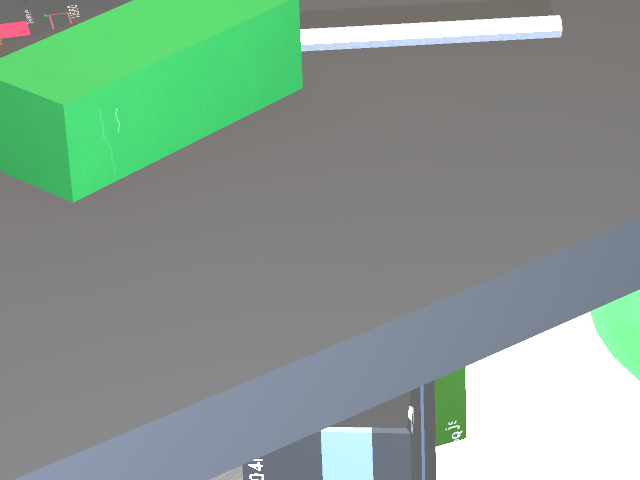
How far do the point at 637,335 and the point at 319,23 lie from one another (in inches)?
13.68

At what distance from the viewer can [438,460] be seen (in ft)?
2.695

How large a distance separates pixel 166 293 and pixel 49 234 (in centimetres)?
3.4

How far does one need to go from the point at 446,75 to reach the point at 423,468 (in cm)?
9.8

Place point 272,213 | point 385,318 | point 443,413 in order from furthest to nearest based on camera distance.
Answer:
point 443,413 → point 272,213 → point 385,318

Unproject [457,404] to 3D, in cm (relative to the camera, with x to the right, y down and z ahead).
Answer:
(4.8, 5.7, 82.3)

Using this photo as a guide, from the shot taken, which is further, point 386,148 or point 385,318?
point 386,148

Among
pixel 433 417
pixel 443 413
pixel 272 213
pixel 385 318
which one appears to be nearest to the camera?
pixel 385 318

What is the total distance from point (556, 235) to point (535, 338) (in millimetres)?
443

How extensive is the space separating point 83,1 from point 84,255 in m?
0.555

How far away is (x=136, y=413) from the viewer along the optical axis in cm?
40.1

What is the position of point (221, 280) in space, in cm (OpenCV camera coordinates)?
(-1.8, 0.8, 44.0)

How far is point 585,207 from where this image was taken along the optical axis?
0.459 metres

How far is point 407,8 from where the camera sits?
54.8 cm

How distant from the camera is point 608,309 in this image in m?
0.867

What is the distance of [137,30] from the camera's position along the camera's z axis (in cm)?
48.9

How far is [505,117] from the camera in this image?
1.625ft

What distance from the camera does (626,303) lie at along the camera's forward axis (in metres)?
0.877

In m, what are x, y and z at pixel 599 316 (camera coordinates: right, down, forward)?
(0.101, 0.028, 0.859)

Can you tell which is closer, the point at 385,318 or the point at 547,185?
the point at 385,318

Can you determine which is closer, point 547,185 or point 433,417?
point 547,185

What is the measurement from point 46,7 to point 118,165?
525 millimetres

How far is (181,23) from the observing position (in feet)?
1.612
